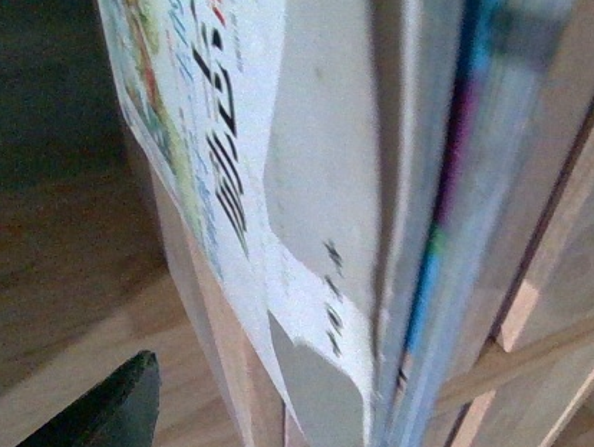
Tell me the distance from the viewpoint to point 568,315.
36.3 cm
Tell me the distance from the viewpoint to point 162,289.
40.2 cm
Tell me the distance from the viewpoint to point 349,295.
8.0 cm
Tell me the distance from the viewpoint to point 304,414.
12.9 cm
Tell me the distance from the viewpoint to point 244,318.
15.9 cm
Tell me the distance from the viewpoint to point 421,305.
7.6 cm
